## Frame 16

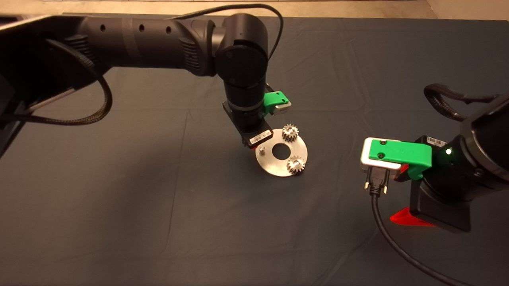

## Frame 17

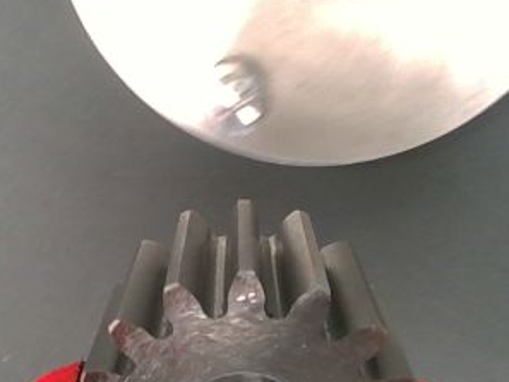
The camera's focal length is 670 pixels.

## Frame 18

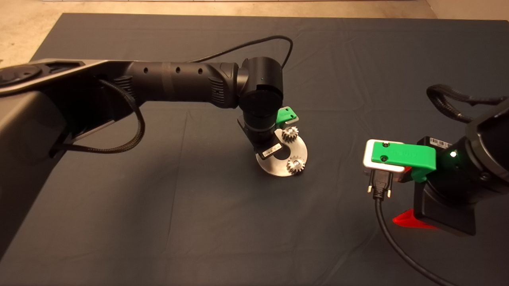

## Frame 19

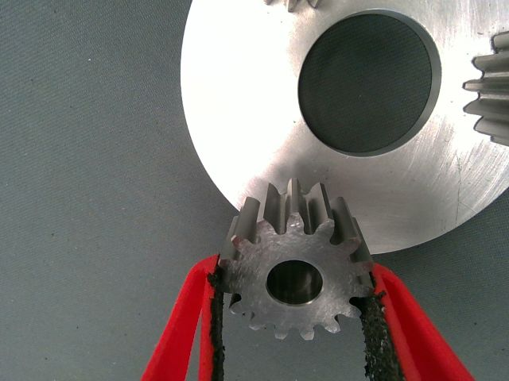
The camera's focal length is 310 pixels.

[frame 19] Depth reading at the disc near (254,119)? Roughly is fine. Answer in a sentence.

Its depth is about 115 mm.

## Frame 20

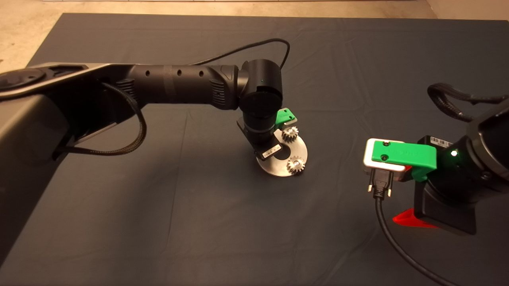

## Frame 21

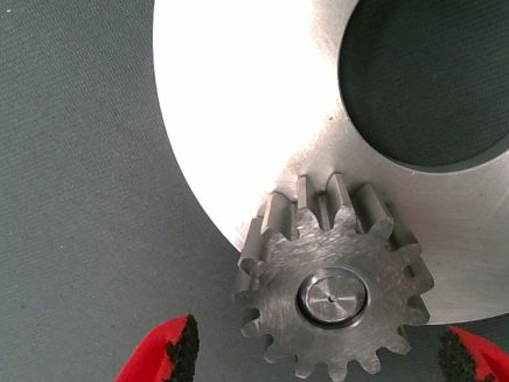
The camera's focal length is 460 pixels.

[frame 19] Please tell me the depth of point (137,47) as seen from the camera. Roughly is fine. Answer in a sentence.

The camera is 115 mm from point (137,47).

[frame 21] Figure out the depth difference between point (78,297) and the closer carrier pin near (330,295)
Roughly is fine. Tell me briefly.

Around 42 mm deeper.

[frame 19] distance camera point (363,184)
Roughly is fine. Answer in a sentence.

The depth is 121 mm.

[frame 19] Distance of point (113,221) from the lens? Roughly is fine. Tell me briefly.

Around 140 mm.

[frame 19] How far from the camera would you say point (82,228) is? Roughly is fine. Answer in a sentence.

It's roughly 142 mm from the lens.

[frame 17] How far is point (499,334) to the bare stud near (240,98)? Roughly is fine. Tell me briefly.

Roughly 110 mm.

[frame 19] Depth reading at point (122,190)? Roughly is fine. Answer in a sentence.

The depth is 135 mm.

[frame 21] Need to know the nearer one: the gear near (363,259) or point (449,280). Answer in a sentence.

The gear near (363,259) is closest.

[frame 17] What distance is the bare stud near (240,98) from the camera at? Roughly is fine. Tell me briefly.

About 172 mm from the camera.

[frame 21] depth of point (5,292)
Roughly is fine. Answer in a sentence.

The camera is 138 mm from point (5,292).

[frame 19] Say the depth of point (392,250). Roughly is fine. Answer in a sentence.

The depth is 130 mm.

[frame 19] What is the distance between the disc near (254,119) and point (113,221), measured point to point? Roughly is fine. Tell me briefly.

Straight line: 81 mm.

